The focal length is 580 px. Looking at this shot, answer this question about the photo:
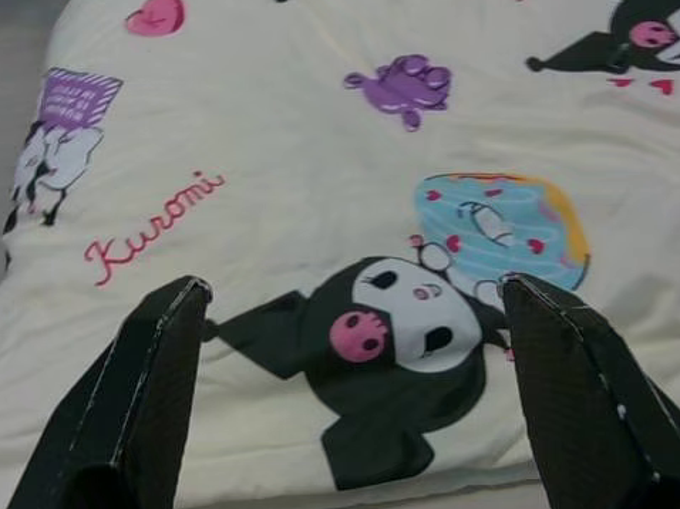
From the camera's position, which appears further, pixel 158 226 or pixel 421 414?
pixel 158 226

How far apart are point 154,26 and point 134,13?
0.035 metres

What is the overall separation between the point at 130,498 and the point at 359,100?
0.512 metres

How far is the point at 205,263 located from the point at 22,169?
0.817ft

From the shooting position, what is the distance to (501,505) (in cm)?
39.9

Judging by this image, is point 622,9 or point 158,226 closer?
point 158,226

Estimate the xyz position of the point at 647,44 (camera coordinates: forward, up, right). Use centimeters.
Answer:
(56.1, 19.9, 29.2)

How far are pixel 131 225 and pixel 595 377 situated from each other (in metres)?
0.456

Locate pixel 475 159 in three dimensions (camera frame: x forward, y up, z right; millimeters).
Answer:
(499, 80, 115)

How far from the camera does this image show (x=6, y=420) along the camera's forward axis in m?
0.403

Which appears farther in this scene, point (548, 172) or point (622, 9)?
point (622, 9)

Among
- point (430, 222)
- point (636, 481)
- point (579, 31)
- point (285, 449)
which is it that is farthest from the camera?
point (579, 31)

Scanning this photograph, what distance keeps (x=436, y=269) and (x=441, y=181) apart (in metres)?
0.083

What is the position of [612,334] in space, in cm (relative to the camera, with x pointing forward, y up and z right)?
(8.5, -1.1, 3.8)

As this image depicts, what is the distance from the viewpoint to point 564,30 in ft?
1.915

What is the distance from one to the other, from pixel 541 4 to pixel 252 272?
0.420 meters

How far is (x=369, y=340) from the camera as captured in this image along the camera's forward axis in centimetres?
40.9

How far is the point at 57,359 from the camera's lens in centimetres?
42.2

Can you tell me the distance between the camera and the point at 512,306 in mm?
113

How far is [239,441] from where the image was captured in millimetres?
388

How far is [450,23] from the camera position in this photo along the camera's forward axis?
601 millimetres

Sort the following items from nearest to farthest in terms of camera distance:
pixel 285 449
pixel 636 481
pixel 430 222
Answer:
pixel 636 481 < pixel 285 449 < pixel 430 222

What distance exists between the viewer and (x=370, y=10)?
61.7 centimetres
